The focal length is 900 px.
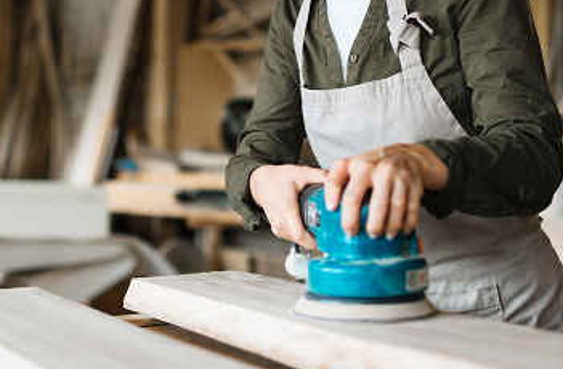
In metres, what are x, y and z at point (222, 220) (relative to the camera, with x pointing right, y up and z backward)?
(-0.34, -0.20, -5.13)

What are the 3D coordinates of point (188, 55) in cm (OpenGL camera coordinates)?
(-69, 96, -658)

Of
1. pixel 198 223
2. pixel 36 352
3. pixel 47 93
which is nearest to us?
pixel 36 352

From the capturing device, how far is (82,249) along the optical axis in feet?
12.9

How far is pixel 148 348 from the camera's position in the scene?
1.14 metres

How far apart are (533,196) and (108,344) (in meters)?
0.59

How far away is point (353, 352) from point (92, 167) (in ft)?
19.2

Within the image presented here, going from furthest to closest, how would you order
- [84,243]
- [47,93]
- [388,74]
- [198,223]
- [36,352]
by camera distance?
1. [47,93]
2. [198,223]
3. [84,243]
4. [388,74]
5. [36,352]

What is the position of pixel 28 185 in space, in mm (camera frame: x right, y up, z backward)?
(-1145, -5, -3997)

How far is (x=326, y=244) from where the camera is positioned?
1160 millimetres

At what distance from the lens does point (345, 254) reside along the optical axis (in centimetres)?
114

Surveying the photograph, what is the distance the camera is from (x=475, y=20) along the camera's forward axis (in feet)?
4.43

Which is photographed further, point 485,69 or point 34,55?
point 34,55

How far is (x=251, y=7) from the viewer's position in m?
6.09

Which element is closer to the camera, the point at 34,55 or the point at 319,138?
the point at 319,138

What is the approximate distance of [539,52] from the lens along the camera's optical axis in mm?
1341

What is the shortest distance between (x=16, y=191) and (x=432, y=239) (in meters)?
2.68

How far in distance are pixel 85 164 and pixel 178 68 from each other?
105 centimetres

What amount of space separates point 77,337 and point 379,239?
43cm

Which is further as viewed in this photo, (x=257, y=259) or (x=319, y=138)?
(x=257, y=259)

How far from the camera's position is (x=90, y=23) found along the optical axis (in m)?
8.19

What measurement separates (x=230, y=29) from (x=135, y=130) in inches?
55.9

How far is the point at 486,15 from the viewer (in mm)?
1335
